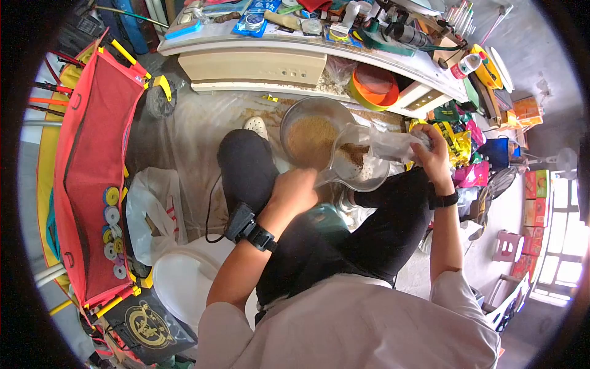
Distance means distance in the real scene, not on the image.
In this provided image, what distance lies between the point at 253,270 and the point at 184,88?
996 millimetres

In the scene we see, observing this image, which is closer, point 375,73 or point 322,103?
point 375,73

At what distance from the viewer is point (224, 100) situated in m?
0.815

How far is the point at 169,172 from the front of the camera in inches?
27.01

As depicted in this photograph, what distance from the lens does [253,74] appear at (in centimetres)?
67.5

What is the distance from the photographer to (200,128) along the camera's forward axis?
808mm

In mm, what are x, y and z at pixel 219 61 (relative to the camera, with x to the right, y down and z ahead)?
(-346, -478, 586)

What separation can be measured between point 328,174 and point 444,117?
3.253 feet

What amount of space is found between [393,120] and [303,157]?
0.555 meters

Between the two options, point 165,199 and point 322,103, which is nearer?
point 165,199

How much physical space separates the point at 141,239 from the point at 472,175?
1.797 metres

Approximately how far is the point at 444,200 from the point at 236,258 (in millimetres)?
407

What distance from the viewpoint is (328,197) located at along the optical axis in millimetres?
862

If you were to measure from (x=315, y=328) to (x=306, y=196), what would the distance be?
0.240 meters

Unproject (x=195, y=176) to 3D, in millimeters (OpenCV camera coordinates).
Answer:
(-535, -22, 799)

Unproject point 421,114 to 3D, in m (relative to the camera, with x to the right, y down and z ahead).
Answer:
(0.667, -0.379, 0.882)

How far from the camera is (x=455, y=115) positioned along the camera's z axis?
0.843 metres

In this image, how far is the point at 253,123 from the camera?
30.96 inches

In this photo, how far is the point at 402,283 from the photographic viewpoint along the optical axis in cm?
91.8

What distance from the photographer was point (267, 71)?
0.665 metres

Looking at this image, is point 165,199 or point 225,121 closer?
point 165,199
